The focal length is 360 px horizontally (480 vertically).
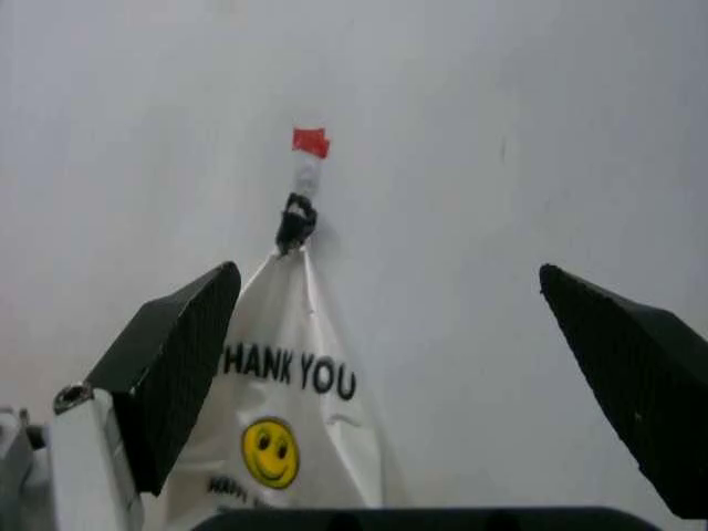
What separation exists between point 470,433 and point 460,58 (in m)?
0.353

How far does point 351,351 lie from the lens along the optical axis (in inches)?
18.35

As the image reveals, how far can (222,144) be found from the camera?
1.846 feet

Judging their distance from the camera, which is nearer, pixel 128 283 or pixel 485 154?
pixel 485 154

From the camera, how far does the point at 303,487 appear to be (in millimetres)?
424

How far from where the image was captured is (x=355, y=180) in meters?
0.492

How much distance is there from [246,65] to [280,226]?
0.731 feet

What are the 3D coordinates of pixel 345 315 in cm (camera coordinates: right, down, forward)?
(-0.8, 4.6, 47.7)

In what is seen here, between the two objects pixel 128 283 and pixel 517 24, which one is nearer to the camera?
pixel 517 24

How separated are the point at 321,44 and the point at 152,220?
347 millimetres

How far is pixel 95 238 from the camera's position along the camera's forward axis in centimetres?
62.1

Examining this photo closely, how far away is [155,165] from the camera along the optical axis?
0.598 metres

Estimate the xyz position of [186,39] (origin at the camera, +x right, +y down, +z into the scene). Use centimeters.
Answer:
(-28.2, -29.4, 60.5)

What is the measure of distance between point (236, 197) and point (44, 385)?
0.439m

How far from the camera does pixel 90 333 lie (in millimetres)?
604

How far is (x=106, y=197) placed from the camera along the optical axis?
0.623m

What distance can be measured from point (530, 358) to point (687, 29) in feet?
1.064

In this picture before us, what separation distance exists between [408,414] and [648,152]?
0.352m

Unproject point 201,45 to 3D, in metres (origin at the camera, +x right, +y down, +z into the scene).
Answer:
(-0.251, -0.280, 0.594)

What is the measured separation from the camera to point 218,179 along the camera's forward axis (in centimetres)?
55.8

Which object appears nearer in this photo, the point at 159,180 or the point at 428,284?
the point at 428,284
